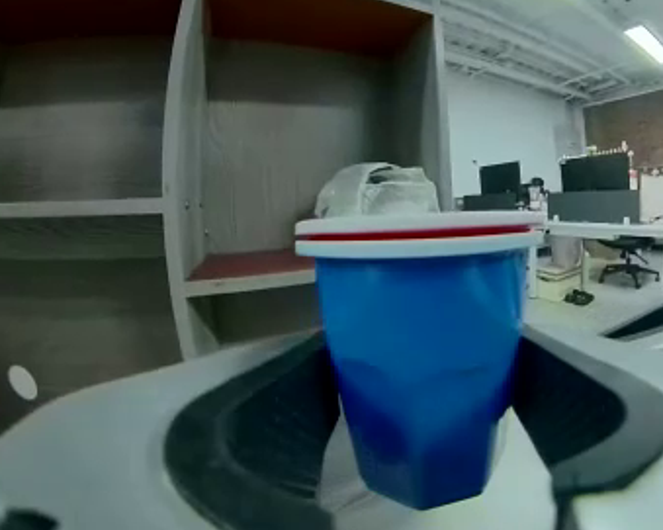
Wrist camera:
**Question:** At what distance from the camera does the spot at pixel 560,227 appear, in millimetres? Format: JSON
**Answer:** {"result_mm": 1912}

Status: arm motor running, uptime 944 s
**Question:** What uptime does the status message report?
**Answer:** 944 s

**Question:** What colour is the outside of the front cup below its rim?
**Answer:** It is blue.

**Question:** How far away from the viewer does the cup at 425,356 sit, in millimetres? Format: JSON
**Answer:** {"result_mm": 61}

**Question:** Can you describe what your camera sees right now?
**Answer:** Some stacked plastic cups are between my gripper's dark jaws, with a crumpled clear plastic item behind them. Behind that is a grey wooden shelving unit that looks mostly empty. To the right is an office area with desks, monitors and an office chair.

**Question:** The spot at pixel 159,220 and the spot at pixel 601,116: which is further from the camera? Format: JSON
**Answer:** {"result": "spot at pixel 601,116"}

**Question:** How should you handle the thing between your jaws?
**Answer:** Grip it gently and evenly, because thin plastic can dent or crack if squeezed too hard.

